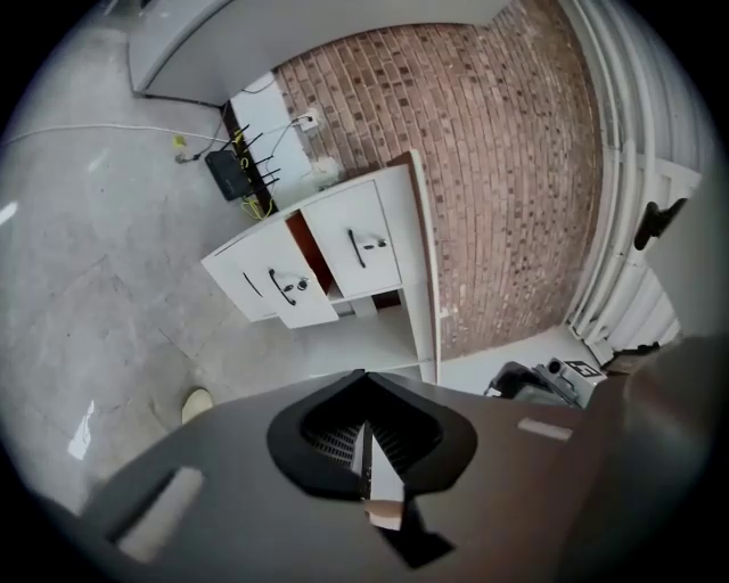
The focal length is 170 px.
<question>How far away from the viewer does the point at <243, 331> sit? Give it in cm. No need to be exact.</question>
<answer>61</answer>
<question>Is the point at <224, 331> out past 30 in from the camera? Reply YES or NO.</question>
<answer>NO</answer>
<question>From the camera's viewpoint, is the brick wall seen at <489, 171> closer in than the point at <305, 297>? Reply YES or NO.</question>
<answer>NO</answer>
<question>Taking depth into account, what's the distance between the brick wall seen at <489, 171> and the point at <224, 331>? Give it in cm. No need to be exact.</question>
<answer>149</answer>
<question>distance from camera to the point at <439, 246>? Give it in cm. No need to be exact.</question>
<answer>103</answer>
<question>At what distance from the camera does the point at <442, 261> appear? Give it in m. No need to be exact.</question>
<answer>1.09</answer>
